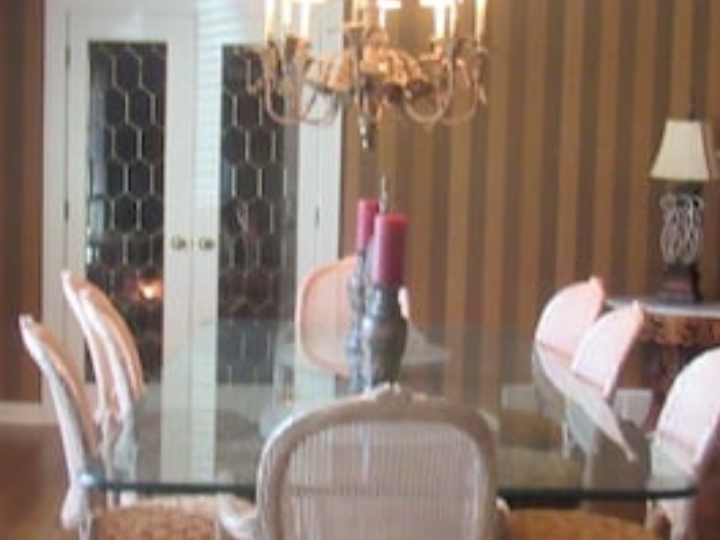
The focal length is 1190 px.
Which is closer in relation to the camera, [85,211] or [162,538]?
[162,538]

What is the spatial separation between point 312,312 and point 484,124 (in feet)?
6.23

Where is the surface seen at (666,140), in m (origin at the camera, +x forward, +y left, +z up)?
(5.51, -1.43, 0.60)

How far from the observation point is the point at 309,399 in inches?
119

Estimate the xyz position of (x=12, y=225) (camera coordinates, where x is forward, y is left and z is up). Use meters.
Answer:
(5.90, 1.71, 0.22)

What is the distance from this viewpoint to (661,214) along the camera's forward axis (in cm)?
588

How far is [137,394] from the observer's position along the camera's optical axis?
3088 millimetres

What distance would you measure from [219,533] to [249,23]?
370 cm

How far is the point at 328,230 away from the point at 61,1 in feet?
5.59

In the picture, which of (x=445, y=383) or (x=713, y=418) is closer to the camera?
(x=713, y=418)

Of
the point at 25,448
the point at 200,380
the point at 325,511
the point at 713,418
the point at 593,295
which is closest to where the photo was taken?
the point at 325,511

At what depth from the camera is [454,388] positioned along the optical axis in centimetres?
328

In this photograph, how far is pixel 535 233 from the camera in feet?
19.4

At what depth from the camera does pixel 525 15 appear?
5.79 metres

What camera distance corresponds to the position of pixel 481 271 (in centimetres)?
592

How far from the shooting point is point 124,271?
19.5ft

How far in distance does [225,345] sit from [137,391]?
0.85 m

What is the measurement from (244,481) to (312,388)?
879 millimetres

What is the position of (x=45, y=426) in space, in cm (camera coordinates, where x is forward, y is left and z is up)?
(588, 154, -77)

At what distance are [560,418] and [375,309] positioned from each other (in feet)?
1.77

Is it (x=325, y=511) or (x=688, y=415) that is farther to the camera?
(x=688, y=415)

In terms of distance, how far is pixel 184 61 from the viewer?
5843mm

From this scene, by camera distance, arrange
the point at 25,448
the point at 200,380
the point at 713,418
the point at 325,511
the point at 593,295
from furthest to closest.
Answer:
the point at 25,448, the point at 593,295, the point at 200,380, the point at 713,418, the point at 325,511
